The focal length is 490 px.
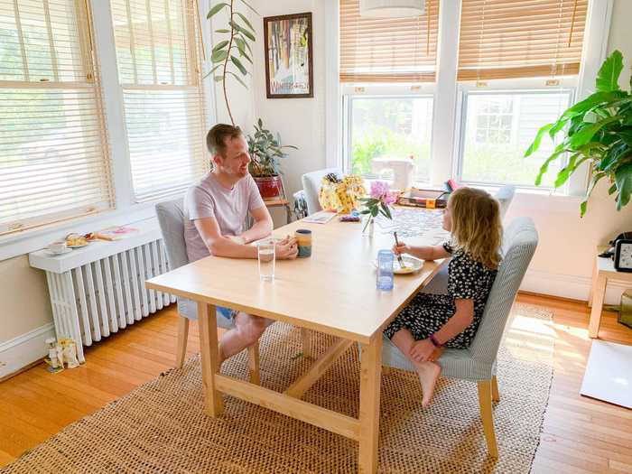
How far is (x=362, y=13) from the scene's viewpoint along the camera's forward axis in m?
2.45

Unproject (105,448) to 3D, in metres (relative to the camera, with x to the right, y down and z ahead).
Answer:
(-0.86, 0.86, 1.97)

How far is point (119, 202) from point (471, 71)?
2515 millimetres

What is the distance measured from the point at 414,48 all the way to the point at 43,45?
236 cm

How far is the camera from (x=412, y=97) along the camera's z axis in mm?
3656

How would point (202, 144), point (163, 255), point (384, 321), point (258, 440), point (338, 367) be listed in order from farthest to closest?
point (202, 144), point (163, 255), point (338, 367), point (258, 440), point (384, 321)

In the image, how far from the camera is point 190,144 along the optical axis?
12.0 ft

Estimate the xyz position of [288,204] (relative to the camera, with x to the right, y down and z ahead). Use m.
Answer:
(-0.22, -0.26, 3.87)

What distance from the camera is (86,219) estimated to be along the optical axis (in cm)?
289

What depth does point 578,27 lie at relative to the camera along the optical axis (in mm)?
3008

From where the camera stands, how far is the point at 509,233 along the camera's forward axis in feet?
6.38

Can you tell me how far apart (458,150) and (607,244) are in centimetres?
117

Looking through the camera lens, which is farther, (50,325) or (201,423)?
(50,325)

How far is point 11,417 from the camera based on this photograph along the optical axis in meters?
2.20

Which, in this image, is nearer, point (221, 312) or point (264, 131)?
point (221, 312)

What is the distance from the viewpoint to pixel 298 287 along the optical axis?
5.62 feet

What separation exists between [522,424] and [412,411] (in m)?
0.46

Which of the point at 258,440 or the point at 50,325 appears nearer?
the point at 258,440

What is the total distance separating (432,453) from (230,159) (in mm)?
1511

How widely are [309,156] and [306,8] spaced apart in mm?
1132

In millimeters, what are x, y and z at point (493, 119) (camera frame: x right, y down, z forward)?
(1259, -833, 3451)

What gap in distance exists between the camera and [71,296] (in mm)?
2596

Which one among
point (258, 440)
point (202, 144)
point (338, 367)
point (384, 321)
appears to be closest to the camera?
point (384, 321)
